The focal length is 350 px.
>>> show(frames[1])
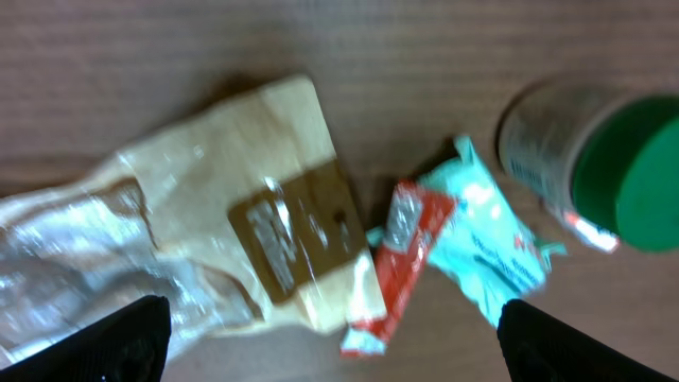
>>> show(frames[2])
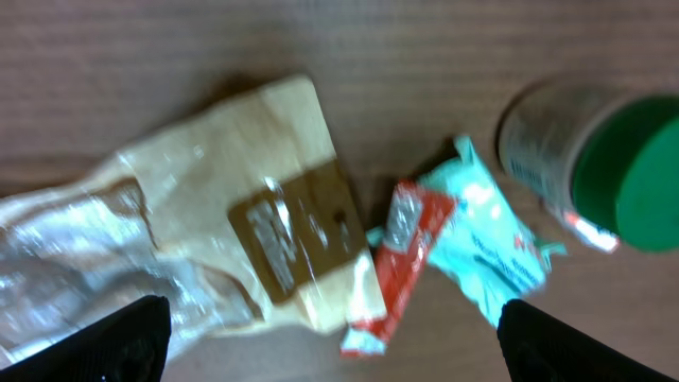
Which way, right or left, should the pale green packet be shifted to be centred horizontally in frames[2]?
left
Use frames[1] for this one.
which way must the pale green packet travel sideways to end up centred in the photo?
left
